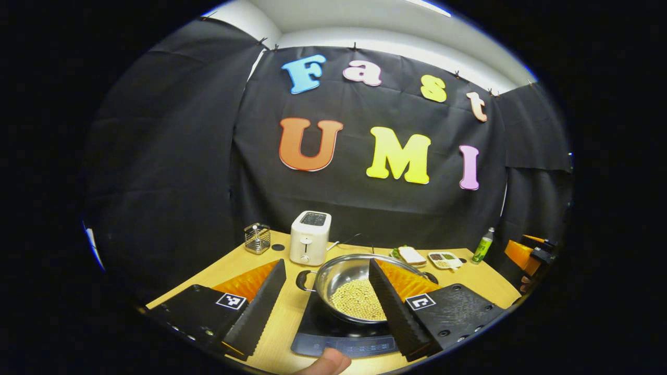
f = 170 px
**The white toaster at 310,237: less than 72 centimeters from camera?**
Yep.

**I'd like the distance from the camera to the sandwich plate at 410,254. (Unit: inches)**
22.7

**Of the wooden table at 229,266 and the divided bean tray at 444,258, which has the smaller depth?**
wooden table

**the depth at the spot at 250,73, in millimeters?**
707

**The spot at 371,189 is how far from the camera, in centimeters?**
79.7

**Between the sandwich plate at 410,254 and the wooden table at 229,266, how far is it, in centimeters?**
65.8

